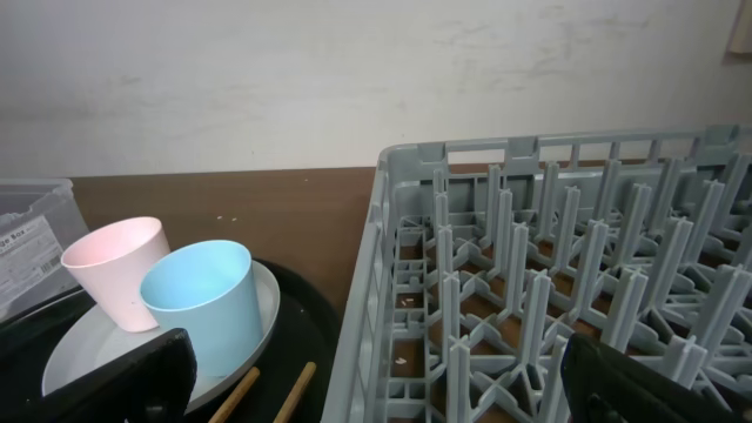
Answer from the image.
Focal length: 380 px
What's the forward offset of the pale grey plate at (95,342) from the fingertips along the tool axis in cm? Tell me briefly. 18.4 centimetres forward.
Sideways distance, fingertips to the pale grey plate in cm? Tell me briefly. About 24.9 centimetres left.
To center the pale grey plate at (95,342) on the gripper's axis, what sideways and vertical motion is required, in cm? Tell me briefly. Move the gripper 24.9 centimetres left and 17.6 centimetres down.
